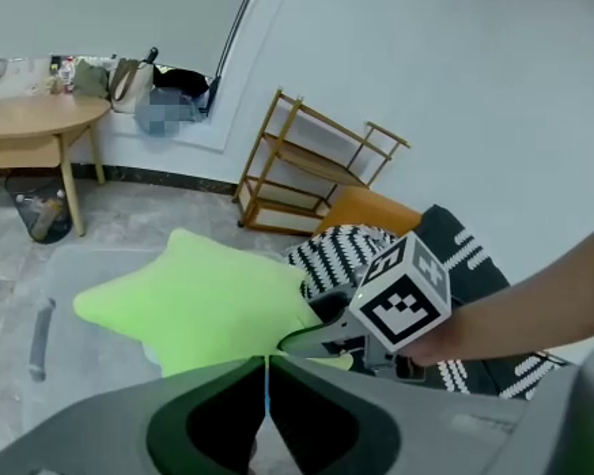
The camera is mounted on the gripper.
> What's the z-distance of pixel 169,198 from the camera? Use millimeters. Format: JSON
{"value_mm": 957}
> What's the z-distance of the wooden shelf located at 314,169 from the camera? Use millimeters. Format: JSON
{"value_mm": 971}
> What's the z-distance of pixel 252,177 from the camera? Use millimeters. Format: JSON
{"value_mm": 1155}
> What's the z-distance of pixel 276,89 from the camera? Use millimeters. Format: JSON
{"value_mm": 904}
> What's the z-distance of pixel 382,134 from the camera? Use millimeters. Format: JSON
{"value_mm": 1228}
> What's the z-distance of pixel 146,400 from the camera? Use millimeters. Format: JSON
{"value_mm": 45}
